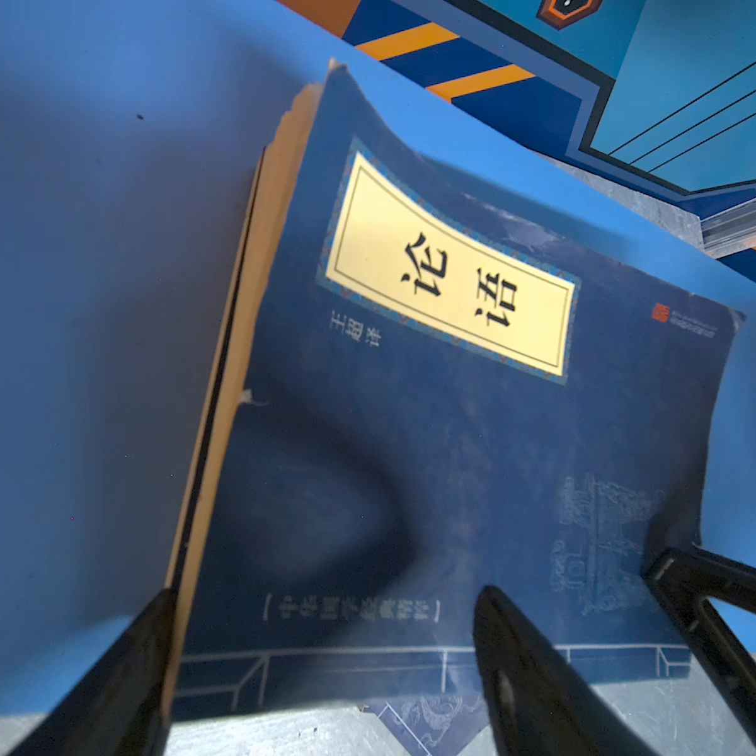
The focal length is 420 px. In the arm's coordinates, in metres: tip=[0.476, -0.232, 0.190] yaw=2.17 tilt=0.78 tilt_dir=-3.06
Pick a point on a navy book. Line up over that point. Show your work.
Navy book: pixel (462, 457)
Going straight down, the gripper lands at: (316, 607)
Gap right in the picture ≈ 0.046 m
Gap up in the picture ≈ 0.032 m
Picture right, in the arm's axes = (cos(yaw), sin(yaw)) = (cos(2.17), sin(2.17)) = (-0.564, 0.826)
Picture up, in the arm's axes = (-sin(yaw), cos(yaw)) = (-0.826, -0.564)
Move = gap right × picture right + gap up × picture up = 0.046 × (-0.564, 0.826) + 0.032 × (-0.826, -0.564) = (-0.052, 0.020) m
Target = tip + move = (0.476, -0.232) + (-0.052, 0.020) = (0.424, -0.212) m
Distance to move = √((-0.052)² + 0.020²) = 0.056 m
Lined up before the move (within 0.02 m)? 0.056 ≥ 0.02, so no
